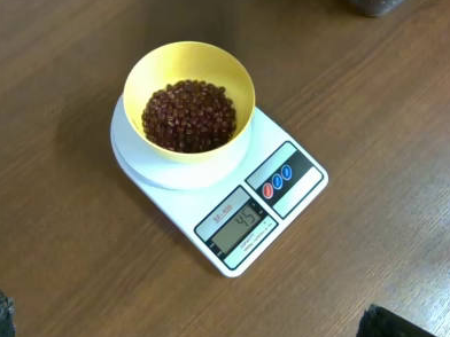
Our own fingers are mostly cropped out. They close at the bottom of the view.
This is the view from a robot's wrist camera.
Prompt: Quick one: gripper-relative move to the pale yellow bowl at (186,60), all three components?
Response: left by 5 millimetres, up by 27 millimetres and forward by 322 millimetres

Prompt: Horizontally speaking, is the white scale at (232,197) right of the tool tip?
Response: yes

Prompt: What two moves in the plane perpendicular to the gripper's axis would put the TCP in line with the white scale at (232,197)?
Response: right by 41 millimetres and down by 98 millimetres

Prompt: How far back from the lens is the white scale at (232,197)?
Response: roughly 374 millimetres

